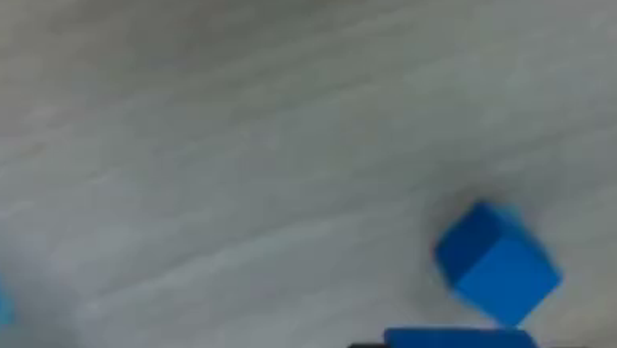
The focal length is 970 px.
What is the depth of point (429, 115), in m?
0.30
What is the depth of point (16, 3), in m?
0.28
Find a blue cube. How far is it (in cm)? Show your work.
Location: (496, 267)
Edges: (455, 223), (536, 305)
Size in pixels = sqrt((536 - 455)**2 + (305 - 223)**2) = 115 px
Actual size ~ 3.5 cm
Distance from the camera = focal length * actual size / size in pixels = 970 * 3.5 / 115 = 29.5 cm
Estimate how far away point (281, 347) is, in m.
0.33
